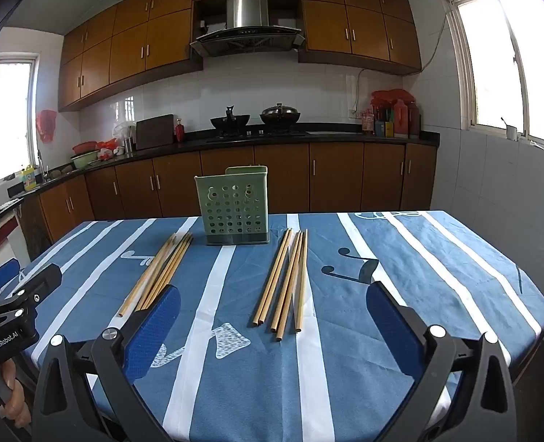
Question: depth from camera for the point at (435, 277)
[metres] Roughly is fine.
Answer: It's about 0.3 meters away.

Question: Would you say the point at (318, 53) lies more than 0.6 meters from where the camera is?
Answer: yes

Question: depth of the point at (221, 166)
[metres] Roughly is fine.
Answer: It's about 1.5 meters away.

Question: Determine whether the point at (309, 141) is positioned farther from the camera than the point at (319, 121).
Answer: no

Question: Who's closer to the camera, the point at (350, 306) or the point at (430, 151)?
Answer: the point at (350, 306)

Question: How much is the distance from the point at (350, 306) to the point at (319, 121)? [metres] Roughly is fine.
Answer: Around 2.0 meters.

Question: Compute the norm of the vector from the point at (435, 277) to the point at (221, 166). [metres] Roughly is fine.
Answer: About 1.5 meters, straight-line.

